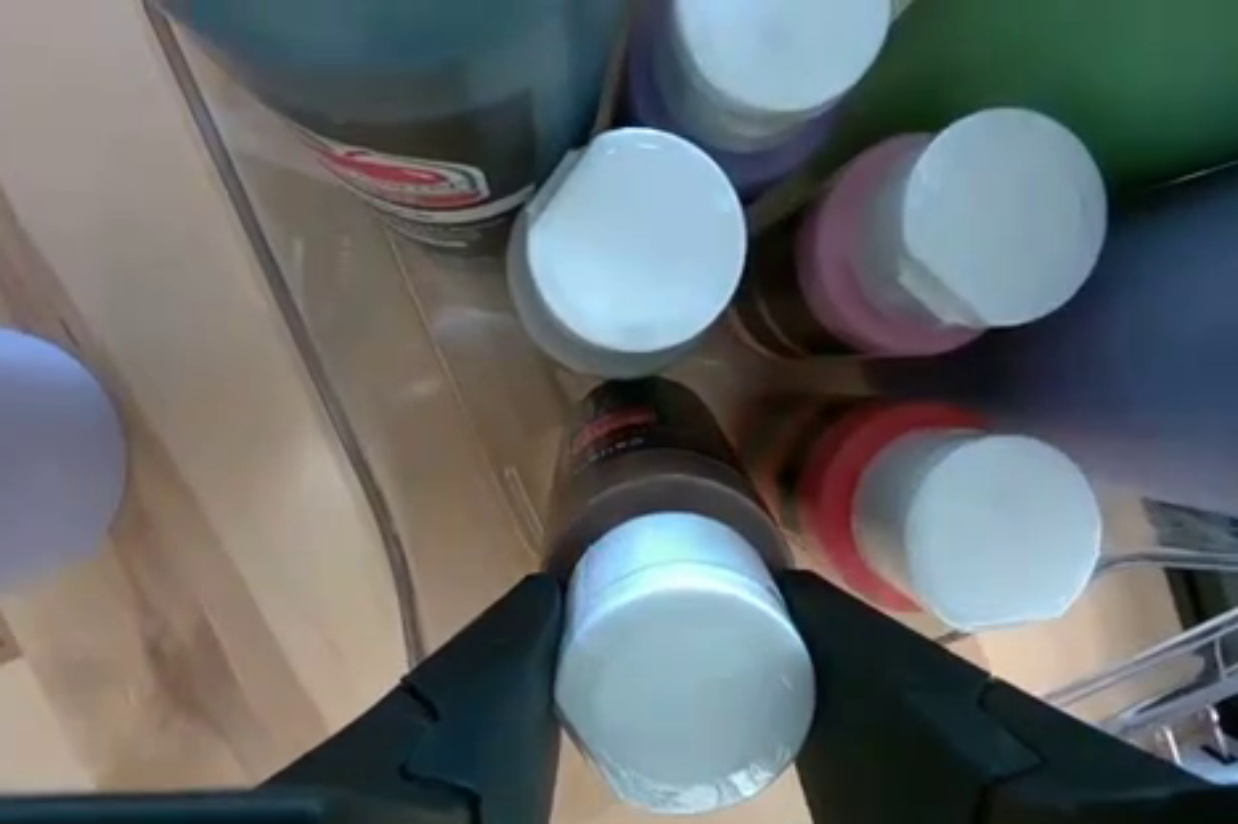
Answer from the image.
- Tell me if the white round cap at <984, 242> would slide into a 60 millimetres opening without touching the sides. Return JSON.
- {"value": true}
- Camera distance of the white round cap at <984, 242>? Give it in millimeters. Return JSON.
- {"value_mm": 110}
